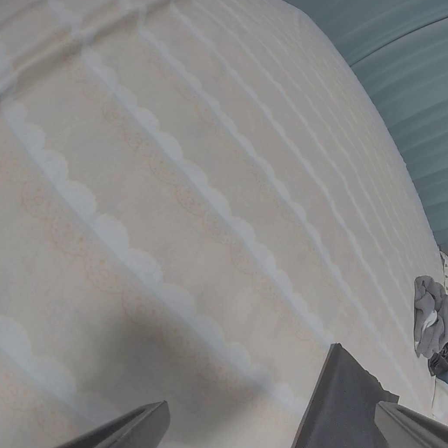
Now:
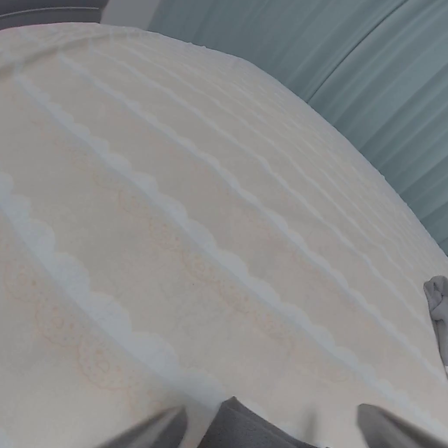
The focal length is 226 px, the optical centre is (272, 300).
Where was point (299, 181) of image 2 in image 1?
[358, 197]
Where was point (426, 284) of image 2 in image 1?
[416, 279]
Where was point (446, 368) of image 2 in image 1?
[415, 343]
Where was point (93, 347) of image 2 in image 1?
[298, 322]
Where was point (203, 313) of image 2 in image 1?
[329, 303]
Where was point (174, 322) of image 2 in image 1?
[321, 308]
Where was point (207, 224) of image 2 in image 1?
[326, 246]
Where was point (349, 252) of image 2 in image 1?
[378, 259]
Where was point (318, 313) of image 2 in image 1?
[364, 302]
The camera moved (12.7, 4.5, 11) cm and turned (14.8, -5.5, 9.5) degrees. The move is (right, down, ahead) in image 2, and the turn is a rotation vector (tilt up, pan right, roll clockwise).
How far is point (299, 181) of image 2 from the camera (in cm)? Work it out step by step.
Match in image 1: (358, 197)
Lens distortion: too large to triangulate
Depth ≈ 27.0 cm
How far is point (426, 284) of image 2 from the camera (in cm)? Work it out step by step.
Match in image 1: (416, 279)
Lens distortion: too large to triangulate
Depth ≈ 39.9 cm
